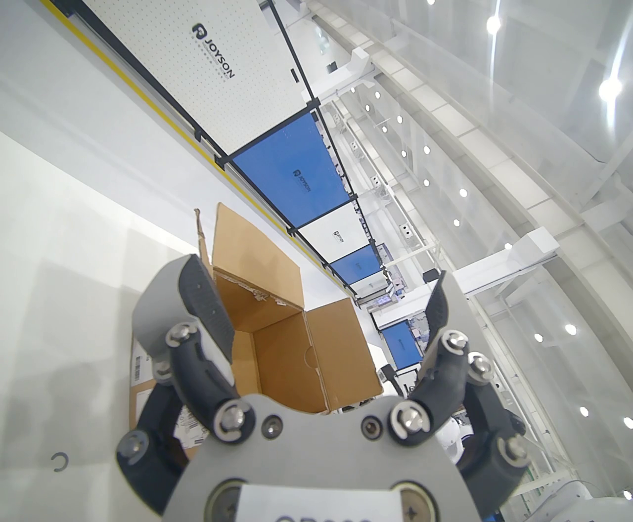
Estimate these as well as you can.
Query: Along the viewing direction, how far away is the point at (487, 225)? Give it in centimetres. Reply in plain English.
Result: In camera coordinates, the point at (487, 225) has a depth of 532.4 centimetres.
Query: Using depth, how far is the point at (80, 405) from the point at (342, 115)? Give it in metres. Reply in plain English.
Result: The actual distance between the point at (80, 405) and the point at (342, 115) is close to 8.394 metres.
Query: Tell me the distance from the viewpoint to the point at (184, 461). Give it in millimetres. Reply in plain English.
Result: The distance between the lens and the point at (184, 461) is 70 millimetres.
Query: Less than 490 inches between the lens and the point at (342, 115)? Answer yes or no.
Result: yes
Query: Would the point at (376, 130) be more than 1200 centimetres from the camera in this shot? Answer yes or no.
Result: no
